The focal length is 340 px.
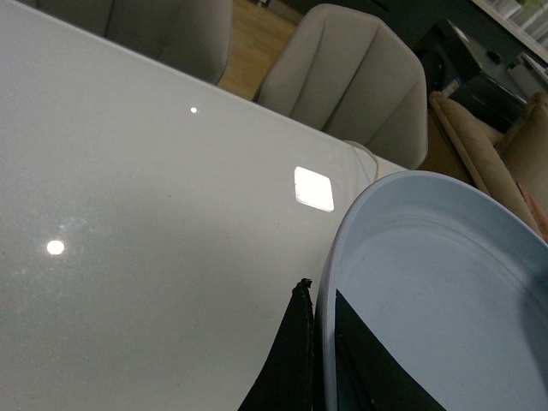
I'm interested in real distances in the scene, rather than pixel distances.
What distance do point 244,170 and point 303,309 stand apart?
45.9 cm

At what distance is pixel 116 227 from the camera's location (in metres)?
0.373

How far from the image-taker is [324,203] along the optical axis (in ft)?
1.907

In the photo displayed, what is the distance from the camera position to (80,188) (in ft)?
1.240

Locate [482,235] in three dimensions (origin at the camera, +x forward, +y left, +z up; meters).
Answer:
(0.174, -0.107, -0.013)

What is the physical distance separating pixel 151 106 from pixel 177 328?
1.086 ft

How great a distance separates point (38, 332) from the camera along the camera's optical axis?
0.286 metres

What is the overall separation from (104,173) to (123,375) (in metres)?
0.228

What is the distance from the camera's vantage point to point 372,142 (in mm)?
900

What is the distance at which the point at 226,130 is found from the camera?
563 mm

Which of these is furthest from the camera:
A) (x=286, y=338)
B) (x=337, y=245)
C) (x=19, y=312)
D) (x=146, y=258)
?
(x=146, y=258)

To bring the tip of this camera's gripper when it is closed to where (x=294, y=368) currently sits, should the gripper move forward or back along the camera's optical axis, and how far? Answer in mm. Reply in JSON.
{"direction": "back", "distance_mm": 36}

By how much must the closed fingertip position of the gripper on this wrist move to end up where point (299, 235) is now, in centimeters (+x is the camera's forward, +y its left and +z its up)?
(40.8, -2.8, -1.6)

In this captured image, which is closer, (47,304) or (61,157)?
(47,304)

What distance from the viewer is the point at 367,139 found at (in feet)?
2.955

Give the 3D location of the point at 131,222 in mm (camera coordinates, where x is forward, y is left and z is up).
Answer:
(386, 162, -14)

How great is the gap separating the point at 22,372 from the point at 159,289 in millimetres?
128

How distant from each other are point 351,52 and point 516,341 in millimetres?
768

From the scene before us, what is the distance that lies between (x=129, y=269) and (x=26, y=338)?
0.337 feet

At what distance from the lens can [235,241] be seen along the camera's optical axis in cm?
44.5

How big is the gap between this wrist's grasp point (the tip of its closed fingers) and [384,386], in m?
0.042

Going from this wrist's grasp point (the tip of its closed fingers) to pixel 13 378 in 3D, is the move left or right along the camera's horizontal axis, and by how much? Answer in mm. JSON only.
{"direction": "left", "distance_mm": 211}

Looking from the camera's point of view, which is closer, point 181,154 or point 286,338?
point 286,338

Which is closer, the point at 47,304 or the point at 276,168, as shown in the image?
the point at 47,304

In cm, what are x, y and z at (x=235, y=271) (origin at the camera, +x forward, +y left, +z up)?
(42.0, 4.7, -7.5)

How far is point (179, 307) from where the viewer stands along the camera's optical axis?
1.176 feet

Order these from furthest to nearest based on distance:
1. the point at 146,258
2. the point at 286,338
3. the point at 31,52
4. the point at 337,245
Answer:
the point at 31,52 → the point at 146,258 → the point at 337,245 → the point at 286,338
